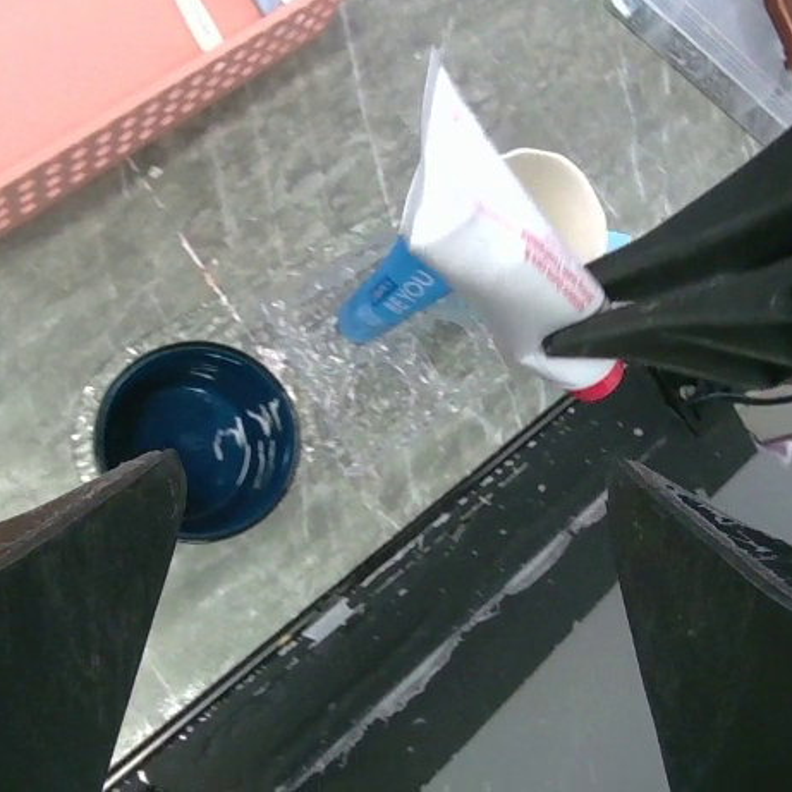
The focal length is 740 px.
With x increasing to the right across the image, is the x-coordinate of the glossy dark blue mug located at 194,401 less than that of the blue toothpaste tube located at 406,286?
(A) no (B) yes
(B) yes
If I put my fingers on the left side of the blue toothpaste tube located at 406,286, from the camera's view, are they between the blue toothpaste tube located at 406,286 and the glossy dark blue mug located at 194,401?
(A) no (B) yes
(B) yes
